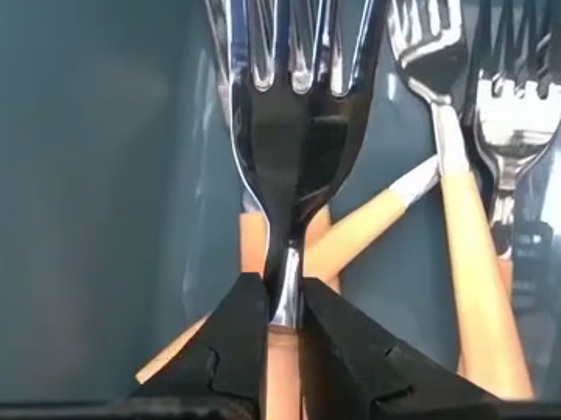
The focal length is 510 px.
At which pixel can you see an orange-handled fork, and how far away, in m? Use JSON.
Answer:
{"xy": [281, 157], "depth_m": 0.094}

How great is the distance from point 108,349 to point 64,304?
30 millimetres

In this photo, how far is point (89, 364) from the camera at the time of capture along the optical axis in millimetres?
163

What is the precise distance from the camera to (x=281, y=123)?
0.094 meters

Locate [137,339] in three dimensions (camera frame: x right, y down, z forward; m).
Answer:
(-0.054, 0.049, 0.185)

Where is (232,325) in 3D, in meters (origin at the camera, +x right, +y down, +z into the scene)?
(-0.008, 0.018, 0.079)

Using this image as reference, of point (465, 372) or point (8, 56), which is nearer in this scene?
point (8, 56)

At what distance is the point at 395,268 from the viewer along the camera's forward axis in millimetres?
182

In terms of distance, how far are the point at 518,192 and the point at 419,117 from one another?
0.131 feet

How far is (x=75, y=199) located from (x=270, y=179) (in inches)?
3.11

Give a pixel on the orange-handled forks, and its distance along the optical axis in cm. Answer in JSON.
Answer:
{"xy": [477, 235], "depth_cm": 16.5}

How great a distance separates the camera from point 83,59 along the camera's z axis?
0.464ft

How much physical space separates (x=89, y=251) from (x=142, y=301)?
0.037 meters

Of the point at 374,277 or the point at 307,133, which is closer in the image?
the point at 307,133

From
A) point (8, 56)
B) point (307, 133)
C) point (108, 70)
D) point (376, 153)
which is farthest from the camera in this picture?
point (376, 153)

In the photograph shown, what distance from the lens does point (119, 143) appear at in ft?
0.531

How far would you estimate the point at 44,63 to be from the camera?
12.8cm

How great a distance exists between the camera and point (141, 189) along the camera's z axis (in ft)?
0.576

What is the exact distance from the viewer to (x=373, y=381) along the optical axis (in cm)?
6.4
